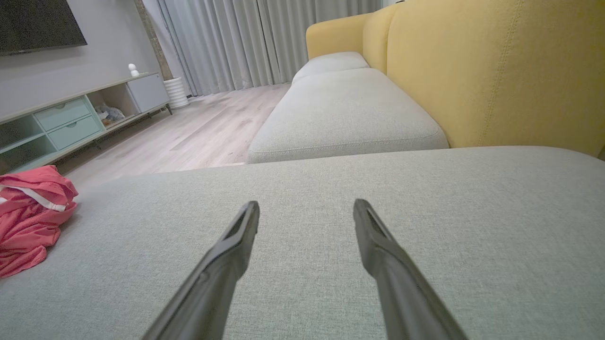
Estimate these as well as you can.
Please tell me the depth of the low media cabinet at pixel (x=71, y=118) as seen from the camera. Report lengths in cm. 176.3 centimetres
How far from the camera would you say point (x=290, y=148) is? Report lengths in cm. 63.7 centimetres
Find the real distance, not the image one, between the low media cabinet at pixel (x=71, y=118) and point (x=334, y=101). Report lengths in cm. 216.6 centimetres
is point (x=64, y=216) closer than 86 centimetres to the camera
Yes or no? yes
